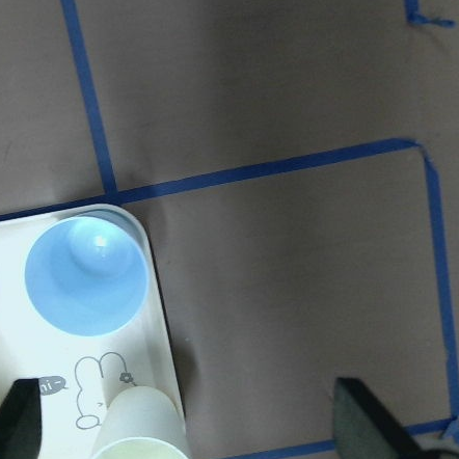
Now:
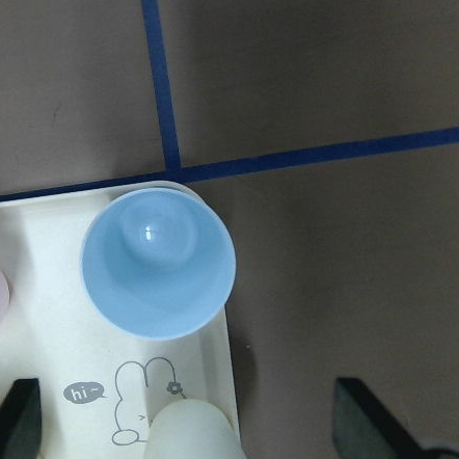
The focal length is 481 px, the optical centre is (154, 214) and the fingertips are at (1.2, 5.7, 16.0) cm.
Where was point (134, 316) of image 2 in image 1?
[76, 319]
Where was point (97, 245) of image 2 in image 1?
[41, 263]
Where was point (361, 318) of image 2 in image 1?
[282, 311]
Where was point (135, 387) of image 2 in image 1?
[92, 379]
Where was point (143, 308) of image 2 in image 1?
[84, 313]
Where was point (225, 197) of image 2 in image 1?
[158, 215]
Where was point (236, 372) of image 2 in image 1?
[177, 362]
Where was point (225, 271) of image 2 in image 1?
[144, 282]
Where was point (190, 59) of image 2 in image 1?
[118, 101]
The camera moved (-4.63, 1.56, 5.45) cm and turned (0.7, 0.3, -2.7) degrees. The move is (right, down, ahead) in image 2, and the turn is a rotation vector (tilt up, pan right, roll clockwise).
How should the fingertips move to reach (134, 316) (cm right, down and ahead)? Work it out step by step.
Match in image 1: (76, 319)
Lens distortion: small
Corrected for the turn = (76, 319) rotated by (-0.7, -0.3, 2.7) degrees = (68, 321)
Disparity in x = 68 − 134 = -66 px
Pixels from centre = 68 − 154 = -86 px
Depth = (focal length × move right − pixels from centre × move ahead) ÷ disparity = (481 × (-4.63) − (-86) × 5.45) ÷ (-66) = (-2227.03 − (-468.7)) ÷ (-66) = -1758.33 ÷ (-66) = 26.6 cm
Right of the camera = (x − centre x) × depth ÷ focal length = (134 − 154) × 26.6 ÷ 481 = -1.1 cm
Down from the camera = (y − centre y) × depth ÷ focal length = (316 − 214) × 26.6 ÷ 481 = 5.6 cm
From the fingertips = (right, down, depth) − fingertips = (-1.1, 5.6, 26.6) − (1.2, 5.7, 16.0) = (-2.3, -0.1, 10.6) cm
Between the fingers? no
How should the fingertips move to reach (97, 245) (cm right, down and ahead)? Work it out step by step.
Match in image 1: (41, 263)
Lens distortion: small
Corrected for the turn = (41, 263) rotated by (-0.7, -0.3, 2.7) degrees = (36, 264)
Disparity in x = 36 − 97 = -61 px
Pixels from centre = 36 − 154 = -118 px
Depth = (focal length × move right − pixels from centre × move ahead) ÷ disparity = (481 × (-4.63) − (-118) × 5.45) ÷ (-61) = (-2227.03 − (-643.1)) ÷ (-61) = -1583.93 ÷ (-61) = 26.0 cm
Right of the camera = (x − centre x) × depth ÷ focal length = (97 − 154) × 26.0 ÷ 481 = -3.1 cm
Down from the camera = (y − centre y) × depth ÷ focal length = (245 − 214) × 26.0 ÷ 481 = 1.7 cm
From the fingertips = (right, down, depth) − fingertips = (-3.1, 1.7, 26.0) − (1.2, 5.7, 16.0) = (-4.3, -4.0, 10.0) cm
Between the fingers? no
